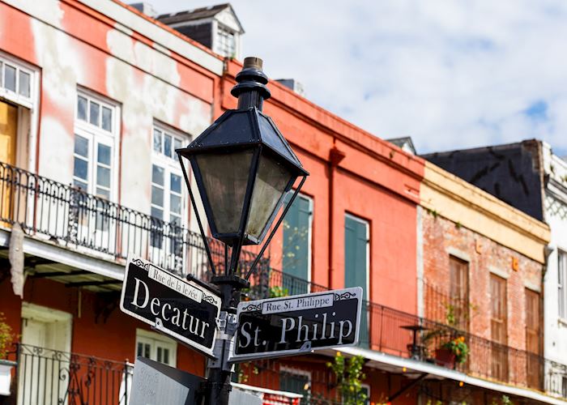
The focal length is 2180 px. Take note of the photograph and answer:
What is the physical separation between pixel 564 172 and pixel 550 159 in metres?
1.56

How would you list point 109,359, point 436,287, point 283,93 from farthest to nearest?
1. point 436,287
2. point 283,93
3. point 109,359

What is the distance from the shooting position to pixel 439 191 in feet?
138

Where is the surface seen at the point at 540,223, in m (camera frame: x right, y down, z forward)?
(5.62, 0.47, 47.68)

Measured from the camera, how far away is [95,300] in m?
27.7

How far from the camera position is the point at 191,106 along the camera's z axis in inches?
1225

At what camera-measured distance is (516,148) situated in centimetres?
4980

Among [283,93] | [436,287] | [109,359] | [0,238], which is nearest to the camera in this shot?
[0,238]

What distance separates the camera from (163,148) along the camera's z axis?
99.4ft

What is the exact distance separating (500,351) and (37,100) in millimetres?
19001

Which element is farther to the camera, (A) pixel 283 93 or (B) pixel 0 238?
(A) pixel 283 93

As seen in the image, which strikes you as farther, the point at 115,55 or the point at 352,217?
the point at 352,217

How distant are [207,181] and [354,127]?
92.0 feet

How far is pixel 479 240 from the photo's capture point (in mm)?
44073

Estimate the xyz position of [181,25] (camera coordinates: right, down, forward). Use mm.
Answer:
(-1805, -3142, 38718)

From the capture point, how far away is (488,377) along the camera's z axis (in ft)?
139

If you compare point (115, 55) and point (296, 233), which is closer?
point (115, 55)

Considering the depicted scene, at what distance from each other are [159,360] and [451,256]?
13.6 meters

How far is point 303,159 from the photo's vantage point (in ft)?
116

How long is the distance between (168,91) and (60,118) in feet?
11.9

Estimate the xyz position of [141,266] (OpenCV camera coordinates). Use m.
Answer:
(-0.59, 0.27, 9.05)

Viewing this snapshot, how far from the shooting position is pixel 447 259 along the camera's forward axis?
1662 inches

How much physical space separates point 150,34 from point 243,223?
20.4 m
